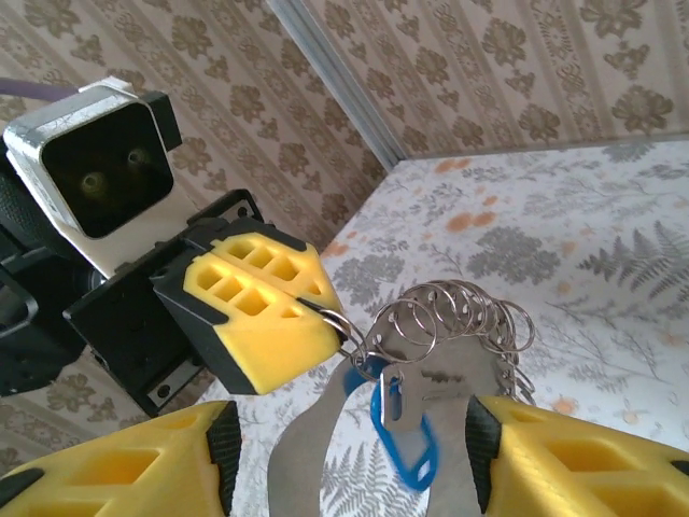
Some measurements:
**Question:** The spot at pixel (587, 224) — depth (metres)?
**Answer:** Its depth is about 0.480 m.

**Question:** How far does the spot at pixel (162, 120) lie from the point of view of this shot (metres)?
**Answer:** Roughly 0.167 m from the viewpoint.

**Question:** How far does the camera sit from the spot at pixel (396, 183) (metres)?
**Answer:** It's about 0.843 m away.

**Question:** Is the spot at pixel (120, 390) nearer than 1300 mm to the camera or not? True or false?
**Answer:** true

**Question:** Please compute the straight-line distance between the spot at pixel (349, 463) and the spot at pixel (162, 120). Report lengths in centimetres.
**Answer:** Looks like 40.7 cm.

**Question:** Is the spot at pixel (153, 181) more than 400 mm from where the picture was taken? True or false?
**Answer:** false

